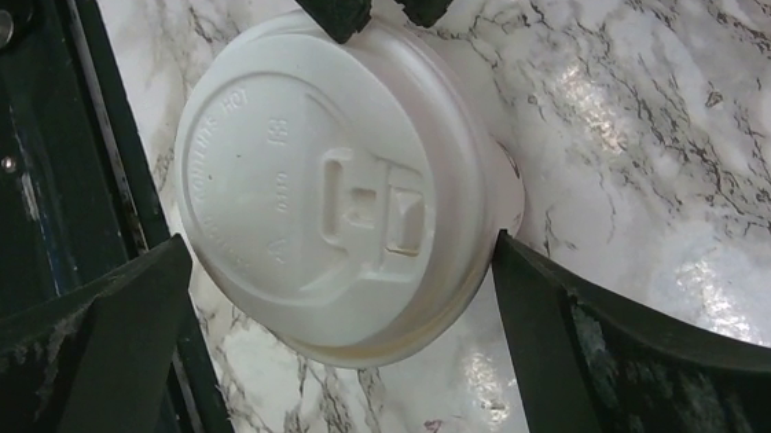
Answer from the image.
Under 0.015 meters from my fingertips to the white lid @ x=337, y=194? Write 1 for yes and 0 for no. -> 0
